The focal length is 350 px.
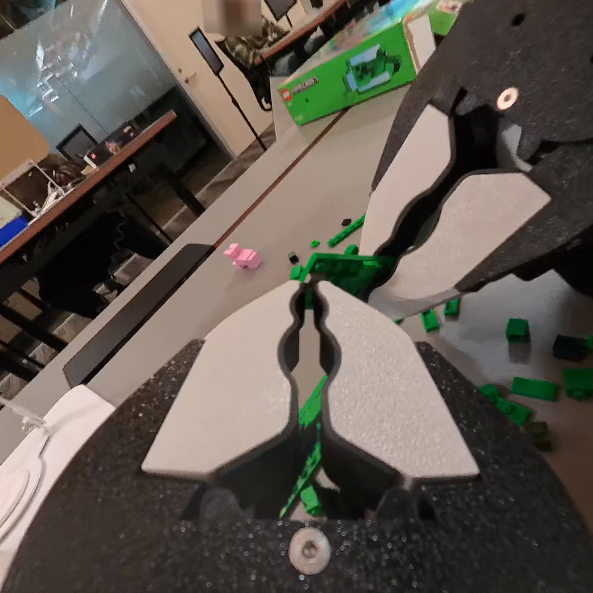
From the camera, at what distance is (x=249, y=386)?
0.081 m

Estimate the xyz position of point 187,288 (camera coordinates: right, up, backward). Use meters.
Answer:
(-0.137, 0.007, -0.443)

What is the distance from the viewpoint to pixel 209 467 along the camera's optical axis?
0.207 ft

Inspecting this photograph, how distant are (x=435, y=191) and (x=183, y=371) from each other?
0.115 meters

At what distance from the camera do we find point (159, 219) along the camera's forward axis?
394.5 centimetres

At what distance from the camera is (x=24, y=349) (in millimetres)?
3226

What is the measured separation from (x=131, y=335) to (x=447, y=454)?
456 mm

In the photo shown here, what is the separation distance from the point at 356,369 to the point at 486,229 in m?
0.072

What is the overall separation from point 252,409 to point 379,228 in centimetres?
11.0

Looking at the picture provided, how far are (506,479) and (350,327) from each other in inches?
2.02

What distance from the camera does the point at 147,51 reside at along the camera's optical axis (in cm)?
357.7

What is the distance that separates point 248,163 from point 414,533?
4.046 m

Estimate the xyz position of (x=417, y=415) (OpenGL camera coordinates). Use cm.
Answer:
(2.6, -2.6, -7.3)

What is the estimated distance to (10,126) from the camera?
51.47 inches

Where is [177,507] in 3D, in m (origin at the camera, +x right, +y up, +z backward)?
(-0.020, -0.036, -0.057)

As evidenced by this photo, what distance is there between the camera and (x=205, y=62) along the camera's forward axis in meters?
3.913

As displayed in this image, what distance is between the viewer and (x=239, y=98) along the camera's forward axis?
4.114 metres

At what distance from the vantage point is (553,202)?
0.336 feet
